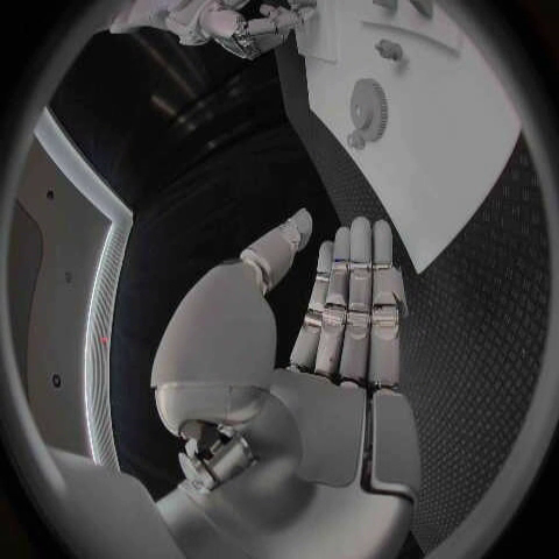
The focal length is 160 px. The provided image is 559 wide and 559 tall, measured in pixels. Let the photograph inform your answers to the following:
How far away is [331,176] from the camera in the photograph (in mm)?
335

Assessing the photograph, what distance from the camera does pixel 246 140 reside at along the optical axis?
1.047 meters

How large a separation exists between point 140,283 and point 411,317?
52.58 inches

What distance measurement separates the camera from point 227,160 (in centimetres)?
101.8

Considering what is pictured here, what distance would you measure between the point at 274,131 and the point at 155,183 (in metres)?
1.077

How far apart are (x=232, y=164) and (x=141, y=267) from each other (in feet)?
2.913

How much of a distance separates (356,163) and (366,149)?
3.5cm

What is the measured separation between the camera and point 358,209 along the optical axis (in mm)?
262

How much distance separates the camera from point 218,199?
0.924 metres

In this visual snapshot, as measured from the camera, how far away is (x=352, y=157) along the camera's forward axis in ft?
0.692

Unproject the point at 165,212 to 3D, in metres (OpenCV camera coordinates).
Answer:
(-0.906, -0.423, 1.006)

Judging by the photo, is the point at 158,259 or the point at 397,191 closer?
the point at 397,191

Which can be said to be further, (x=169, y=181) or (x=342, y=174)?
(x=169, y=181)

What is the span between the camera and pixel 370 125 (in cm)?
12.6

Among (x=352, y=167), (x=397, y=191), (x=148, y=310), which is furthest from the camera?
(x=148, y=310)

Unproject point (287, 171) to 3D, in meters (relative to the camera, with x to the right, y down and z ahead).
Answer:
(0.027, -0.501, 0.841)

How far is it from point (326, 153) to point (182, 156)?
1.256 meters

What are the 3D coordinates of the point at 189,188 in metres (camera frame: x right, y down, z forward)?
(-0.716, -0.569, 1.029)

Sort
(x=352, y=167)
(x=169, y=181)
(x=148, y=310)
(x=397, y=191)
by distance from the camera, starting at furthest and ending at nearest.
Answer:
(x=169, y=181)
(x=148, y=310)
(x=352, y=167)
(x=397, y=191)

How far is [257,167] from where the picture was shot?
0.938 metres

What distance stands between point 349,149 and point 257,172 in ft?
2.799

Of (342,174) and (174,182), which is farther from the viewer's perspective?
(174,182)

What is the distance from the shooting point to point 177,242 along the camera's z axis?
879 mm
